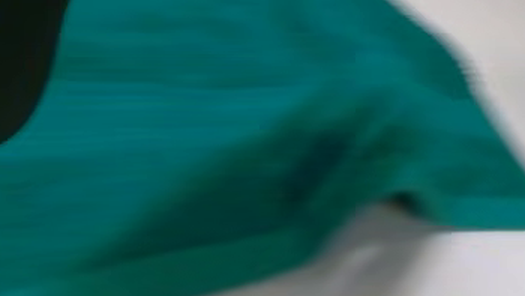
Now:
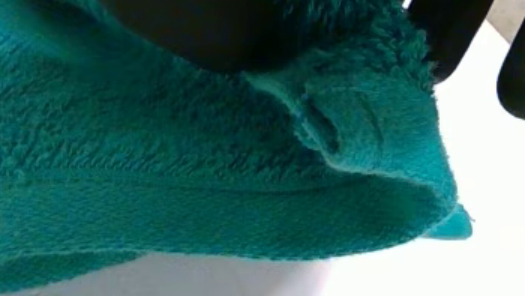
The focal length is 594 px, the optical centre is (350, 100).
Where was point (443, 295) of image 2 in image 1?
out of view
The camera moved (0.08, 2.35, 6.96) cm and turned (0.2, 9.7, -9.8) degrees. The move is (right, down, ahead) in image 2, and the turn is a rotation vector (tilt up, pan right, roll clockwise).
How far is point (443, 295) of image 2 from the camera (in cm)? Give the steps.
Same point in image 1: out of view, so can't triangulate
Depth by eye: about 24.1 cm
